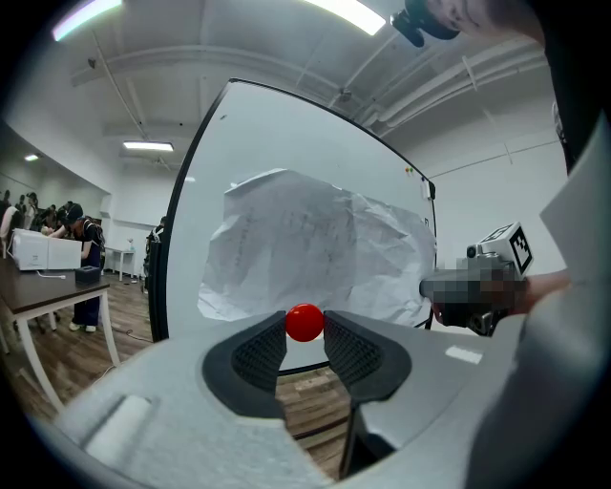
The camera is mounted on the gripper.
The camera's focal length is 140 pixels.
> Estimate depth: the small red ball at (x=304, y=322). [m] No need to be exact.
About 0.10 meters
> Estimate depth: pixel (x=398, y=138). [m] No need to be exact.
About 1.67 meters
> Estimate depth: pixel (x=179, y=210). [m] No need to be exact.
About 0.26 meters
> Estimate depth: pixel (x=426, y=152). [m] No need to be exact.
About 1.32 meters
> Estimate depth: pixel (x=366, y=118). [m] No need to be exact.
About 1.55 meters
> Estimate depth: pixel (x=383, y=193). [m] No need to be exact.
About 0.52 meters
